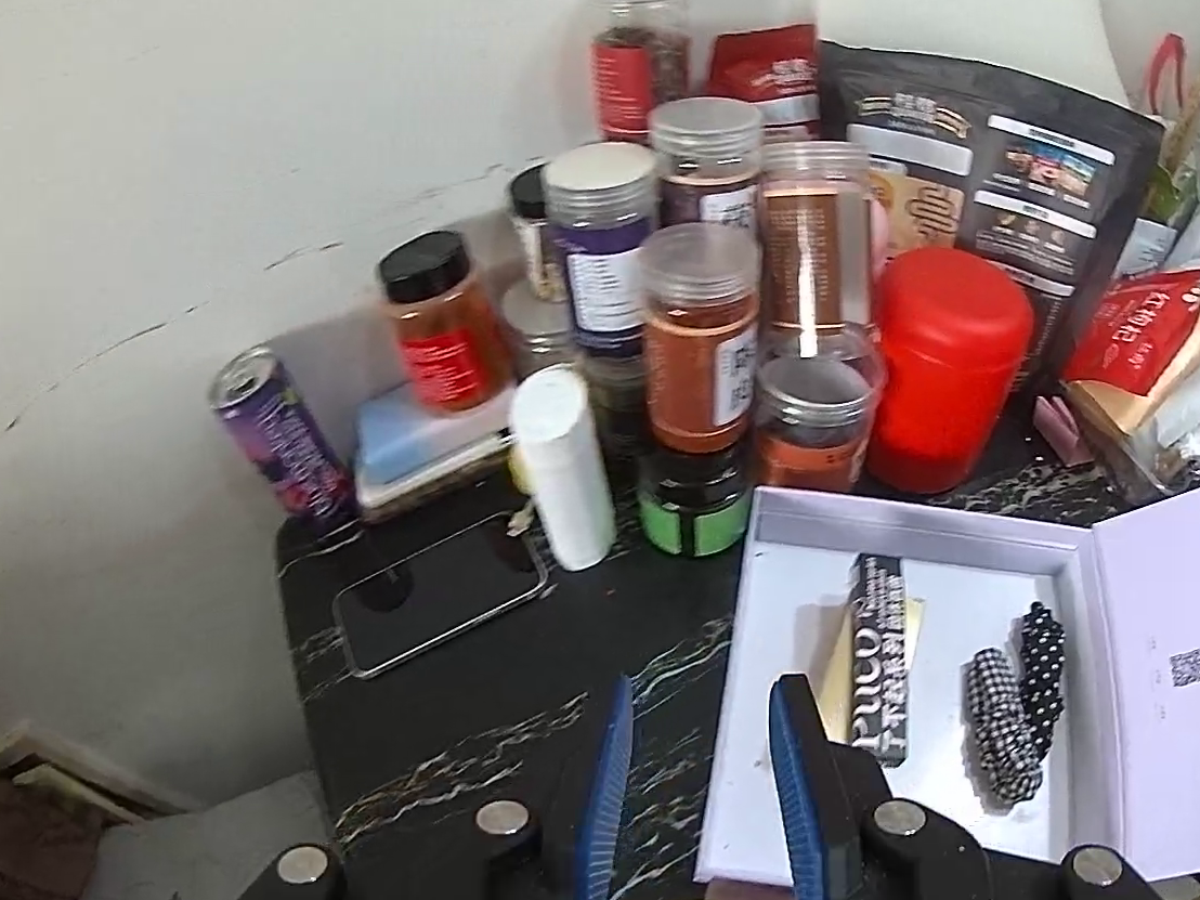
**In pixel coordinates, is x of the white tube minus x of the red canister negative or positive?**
negative

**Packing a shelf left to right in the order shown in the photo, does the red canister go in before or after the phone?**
after

